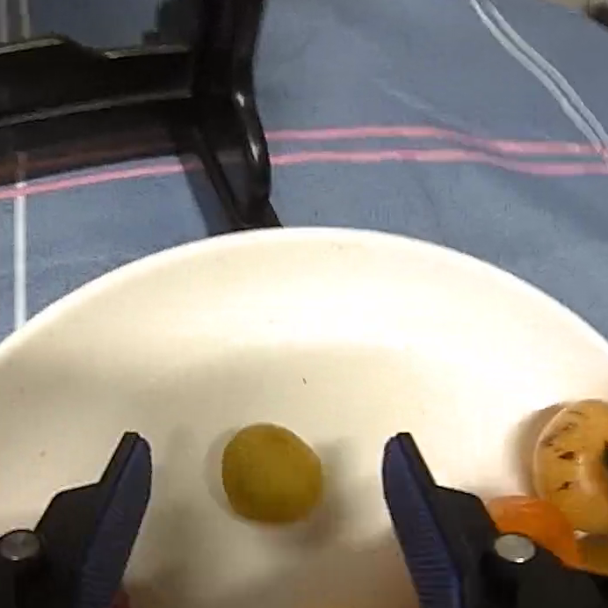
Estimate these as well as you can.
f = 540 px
direction to move the small fruit seen at (271, 474) to reach the large orange seen at (535, 517), left or right: right
In the frame, the white oval plate seen at (350, 339) relative to the large orange seen at (535, 517) is on the left.
Along the image's vertical axis, the large orange seen at (535, 517) is displaced from the white oval plate seen at (350, 339) in this direction: down.
In image terms, the vertical direction the white oval plate seen at (350, 339) must move to reach the small fruit seen at (271, 474) is down.
